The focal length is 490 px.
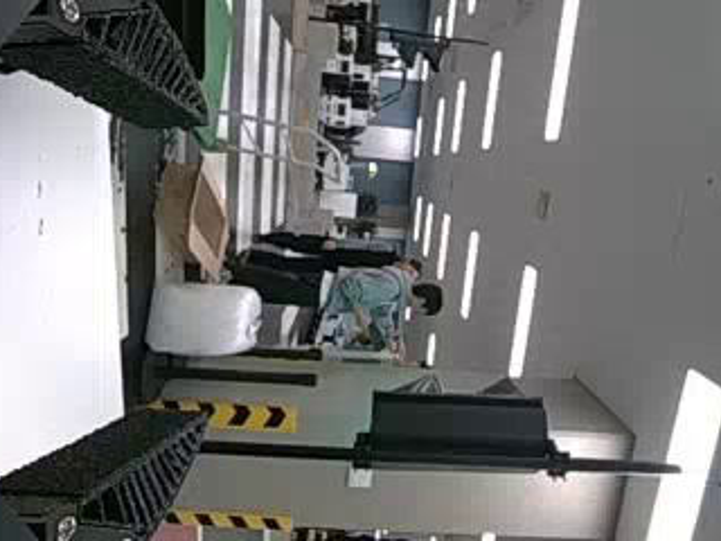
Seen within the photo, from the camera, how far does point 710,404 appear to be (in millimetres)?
2092

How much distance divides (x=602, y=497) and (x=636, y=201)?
5.783 feet

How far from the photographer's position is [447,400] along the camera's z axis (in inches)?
77.29

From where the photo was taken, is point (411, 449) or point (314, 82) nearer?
point (411, 449)

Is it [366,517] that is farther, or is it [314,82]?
[314,82]

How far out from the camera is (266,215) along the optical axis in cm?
565.7

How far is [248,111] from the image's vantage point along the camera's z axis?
4.372m

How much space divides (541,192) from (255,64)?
2.865 metres

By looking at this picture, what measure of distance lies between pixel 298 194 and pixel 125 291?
5151 millimetres

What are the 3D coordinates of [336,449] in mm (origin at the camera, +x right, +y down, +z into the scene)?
(-88, 681, 1863)

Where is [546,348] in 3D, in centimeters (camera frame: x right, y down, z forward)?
(154.8, 64.8, 397.8)

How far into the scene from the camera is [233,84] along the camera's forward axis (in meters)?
3.853

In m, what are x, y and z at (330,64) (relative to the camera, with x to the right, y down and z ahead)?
(-0.531, -3.666, 8.684)

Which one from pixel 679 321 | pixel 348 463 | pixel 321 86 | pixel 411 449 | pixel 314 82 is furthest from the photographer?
pixel 321 86

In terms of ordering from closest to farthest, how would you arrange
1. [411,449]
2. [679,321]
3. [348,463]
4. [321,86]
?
[411,449] → [679,321] → [348,463] → [321,86]

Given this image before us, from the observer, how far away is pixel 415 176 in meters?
11.664

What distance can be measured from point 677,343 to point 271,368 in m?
2.241

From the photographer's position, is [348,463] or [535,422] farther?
[348,463]

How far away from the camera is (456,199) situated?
8.202 meters

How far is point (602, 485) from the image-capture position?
9.020ft

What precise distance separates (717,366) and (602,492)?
111.6cm

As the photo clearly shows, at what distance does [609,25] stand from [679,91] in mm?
1200

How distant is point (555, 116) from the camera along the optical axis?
13.788 feet
